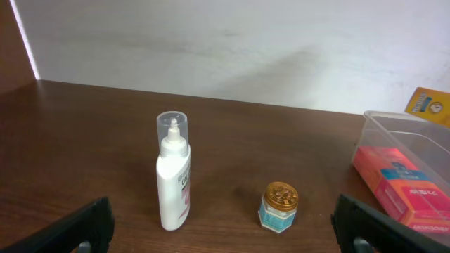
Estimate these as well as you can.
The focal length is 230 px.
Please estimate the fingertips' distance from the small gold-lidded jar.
0.190 metres.
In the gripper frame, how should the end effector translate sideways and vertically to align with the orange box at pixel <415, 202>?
0.238 metres to the right, 0.138 metres down.
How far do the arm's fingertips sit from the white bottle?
0.140 metres.
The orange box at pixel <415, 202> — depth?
0.284 metres.
